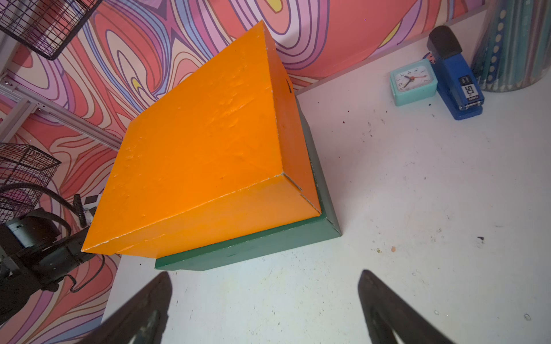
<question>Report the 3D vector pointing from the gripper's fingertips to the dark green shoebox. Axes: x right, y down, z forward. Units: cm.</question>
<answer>(6.4, 3.0, 18.7)</answer>
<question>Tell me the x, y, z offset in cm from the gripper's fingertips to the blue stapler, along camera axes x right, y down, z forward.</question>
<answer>(30.4, -16.9, 20.7)</answer>
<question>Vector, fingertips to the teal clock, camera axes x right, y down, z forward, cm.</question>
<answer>(27.4, -20.7, 26.2)</answer>
